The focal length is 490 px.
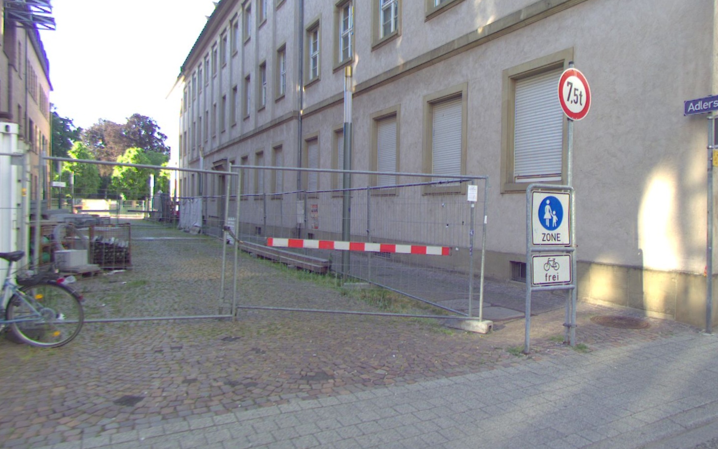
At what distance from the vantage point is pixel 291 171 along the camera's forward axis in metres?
20.0

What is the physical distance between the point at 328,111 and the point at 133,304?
452 inches

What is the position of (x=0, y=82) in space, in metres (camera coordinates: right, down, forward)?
(-17.78, -6.81, 25.05)

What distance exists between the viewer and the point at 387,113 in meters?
14.0

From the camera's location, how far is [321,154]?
1813 cm

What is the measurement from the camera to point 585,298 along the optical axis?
26.6ft

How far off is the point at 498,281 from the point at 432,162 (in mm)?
3618

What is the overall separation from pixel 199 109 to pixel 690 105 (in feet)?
123

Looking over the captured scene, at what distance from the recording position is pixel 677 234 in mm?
6801

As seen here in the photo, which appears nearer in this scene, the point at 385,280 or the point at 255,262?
the point at 385,280

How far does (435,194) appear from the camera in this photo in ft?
38.9

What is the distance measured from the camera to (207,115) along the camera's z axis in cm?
3687

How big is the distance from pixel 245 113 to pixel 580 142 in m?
21.7

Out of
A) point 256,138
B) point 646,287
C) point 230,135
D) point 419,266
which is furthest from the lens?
point 230,135

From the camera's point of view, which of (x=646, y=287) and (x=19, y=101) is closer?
(x=646, y=287)

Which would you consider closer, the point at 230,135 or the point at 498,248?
the point at 498,248

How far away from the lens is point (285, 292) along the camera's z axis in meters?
8.63

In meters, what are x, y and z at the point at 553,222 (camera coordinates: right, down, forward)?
(2.19, -0.03, 5.45)

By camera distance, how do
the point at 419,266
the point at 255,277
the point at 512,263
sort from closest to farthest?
the point at 512,263 → the point at 255,277 → the point at 419,266

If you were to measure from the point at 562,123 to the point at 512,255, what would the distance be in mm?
2599

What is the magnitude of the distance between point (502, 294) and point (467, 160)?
10.7 feet

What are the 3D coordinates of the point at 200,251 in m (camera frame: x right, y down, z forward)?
(-4.89, 0.80, 15.39)

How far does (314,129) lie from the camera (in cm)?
1862
